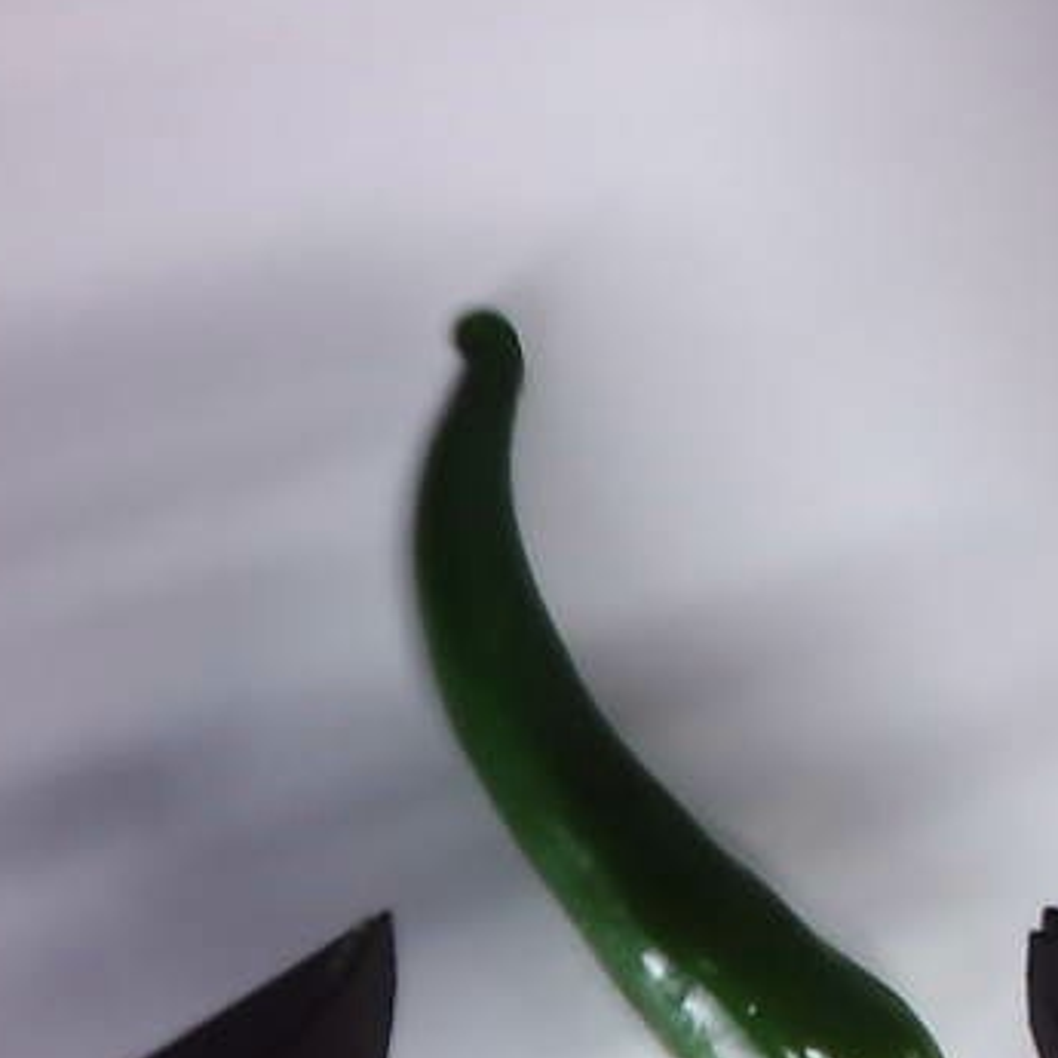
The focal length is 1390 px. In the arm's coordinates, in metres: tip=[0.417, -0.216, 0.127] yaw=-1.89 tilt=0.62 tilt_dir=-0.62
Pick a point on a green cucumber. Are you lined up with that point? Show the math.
Green cucumber: pixel (636, 817)
Going straight down, the gripper lands at: (600, 982)
Offset right in the picture ≈ 0.004 m
Offset up in the picture ≈ 0.025 m
Picture right, in the arm's axes = (cos(yaw), sin(yaw)) = (cos(-1.89), sin(-1.89)) = (-0.314, -0.949)
Picture up, in the arm's axes = (-sin(yaw), cos(yaw)) = (0.949, -0.314)
Move = offset right * picture right + offset up * picture up = 0.004 * (-0.314, -0.949) + 0.025 * (0.949, -0.314) = (0.022, -0.012) m
Target = tip + move = (0.417, -0.216) + (0.022, -0.012) = (0.439, -0.228) m
Length of the move = sqrt(0.022^2 + (-0.012)^2) = 0.025 m
Lined up (within 0.02 m)? 0.025 >= 0.02, so no
